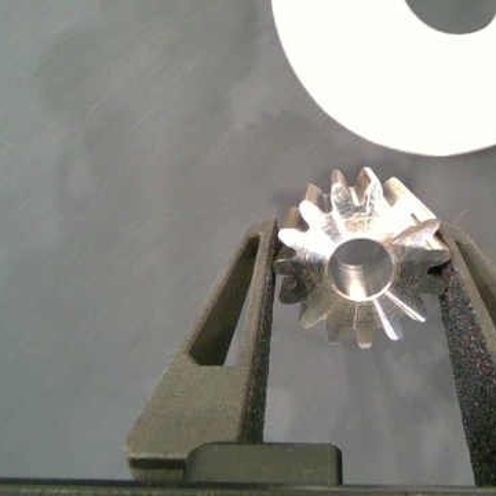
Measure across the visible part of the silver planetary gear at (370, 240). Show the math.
True size ≈ 4.1 cm
Opposite edges: (327, 325), (401, 183)
Size in pixels = √((401 − 327)² + (325 − 183)²) = 160 px
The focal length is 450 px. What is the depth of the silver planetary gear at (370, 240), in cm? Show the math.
Distance = focal length × true size ÷ size in pixels = 450 × 4.1 ÷ 160 = 11.5 cm
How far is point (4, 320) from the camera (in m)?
0.199
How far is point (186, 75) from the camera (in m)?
0.188
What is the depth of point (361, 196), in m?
0.108
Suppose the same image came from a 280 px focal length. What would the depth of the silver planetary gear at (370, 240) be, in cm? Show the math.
Distance = focal length × true size ÷ size in pixels = 280 × 4.1 ÷ 160 = 7.2 cm
